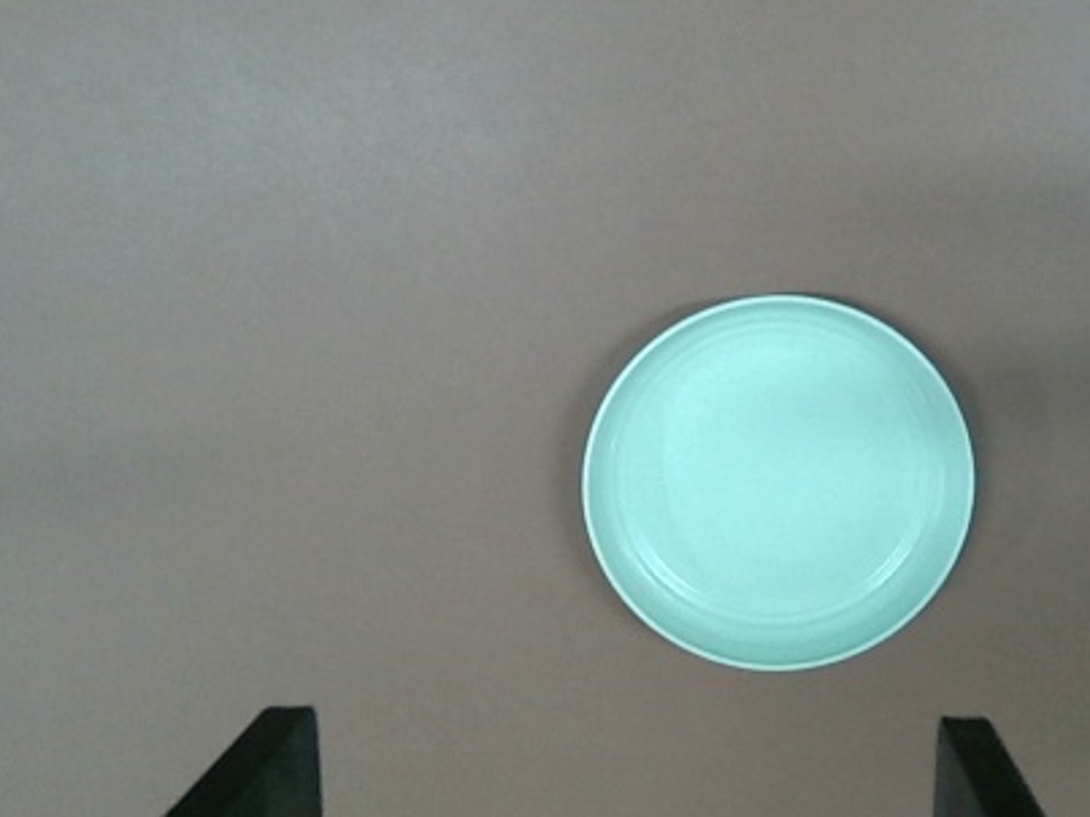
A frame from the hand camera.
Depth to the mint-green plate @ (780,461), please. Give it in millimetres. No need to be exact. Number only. 557
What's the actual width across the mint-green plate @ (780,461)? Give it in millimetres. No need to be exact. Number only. 200
